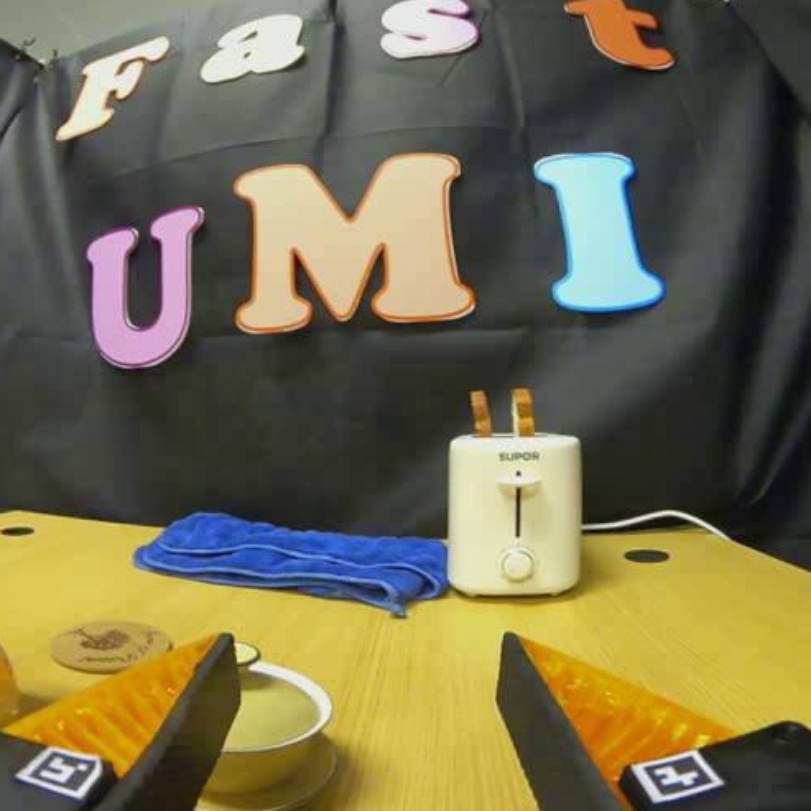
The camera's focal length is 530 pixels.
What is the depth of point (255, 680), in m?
0.194
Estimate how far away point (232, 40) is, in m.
0.947
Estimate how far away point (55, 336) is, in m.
0.863
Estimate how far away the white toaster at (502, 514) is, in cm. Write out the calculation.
Real size ~ 11.6 cm
Edges: (449, 514), (581, 514)
Size in the image = 581 - 449 = 132 px
Depth = focal length * real size / size in the image = 530 * 11.6 / 132 = 46.6 cm
